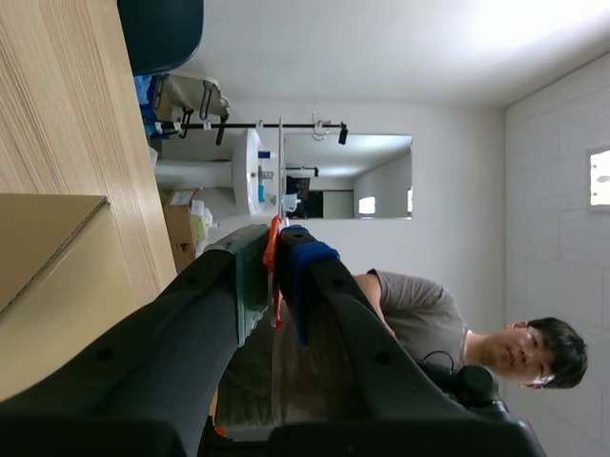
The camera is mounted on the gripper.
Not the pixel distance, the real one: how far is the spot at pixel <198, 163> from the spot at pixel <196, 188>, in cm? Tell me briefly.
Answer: Straight line: 16 centimeters.
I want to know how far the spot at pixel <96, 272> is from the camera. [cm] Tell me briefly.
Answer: Estimated at 16 centimeters.
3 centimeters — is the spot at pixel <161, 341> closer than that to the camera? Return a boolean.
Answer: false
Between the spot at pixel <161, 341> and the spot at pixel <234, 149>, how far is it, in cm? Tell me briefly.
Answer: 226 centimeters
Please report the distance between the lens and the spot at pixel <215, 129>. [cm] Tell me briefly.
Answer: Approximately 242 centimeters.
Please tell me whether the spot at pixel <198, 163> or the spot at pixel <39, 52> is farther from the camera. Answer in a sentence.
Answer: It would be the spot at pixel <198, 163>.
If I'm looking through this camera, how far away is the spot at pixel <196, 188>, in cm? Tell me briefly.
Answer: Depth: 235 centimeters.
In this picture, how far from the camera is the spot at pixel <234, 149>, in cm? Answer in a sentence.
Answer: It's roughly 223 centimeters from the lens.
